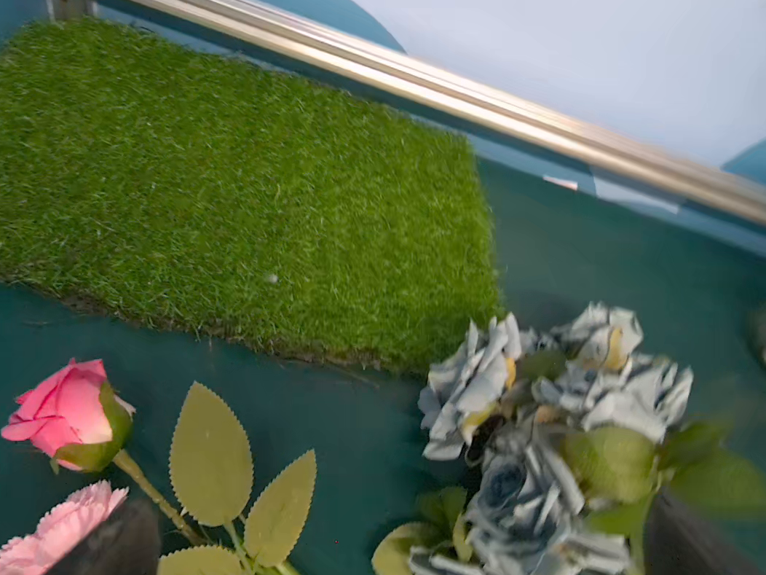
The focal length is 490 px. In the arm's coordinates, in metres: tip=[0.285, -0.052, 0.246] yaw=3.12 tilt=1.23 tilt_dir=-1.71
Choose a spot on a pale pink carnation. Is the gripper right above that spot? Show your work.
Pale pink carnation: at (43, 546)
Going straight down, the gripper lands: below the picture
Gap right in the picture: about -0.106 m
Gap up in the picture: about 0.020 m
Picture right, in the arm's axes = (cos(yaw), sin(yaw)) = (cos(3.12), sin(3.12)) = (-1.000, 0.022)
Picture up, in the arm's axes = (-sin(yaw), cos(yaw)) = (-0.022, -1.000)
Move = gap right * picture right + gap up * picture up = -0.106 * (-1.000, 0.022) + 0.020 * (-0.022, -1.000) = (0.106, -0.022) m
Target = tip + move = (0.285, -0.052) + (0.106, -0.022) = (0.391, -0.074) m
Length of the move = sqrt(0.106^2 + (-0.022)^2) = 0.108 m
Lined up (within 0.02 m)? 0.108 >= 0.02, so no
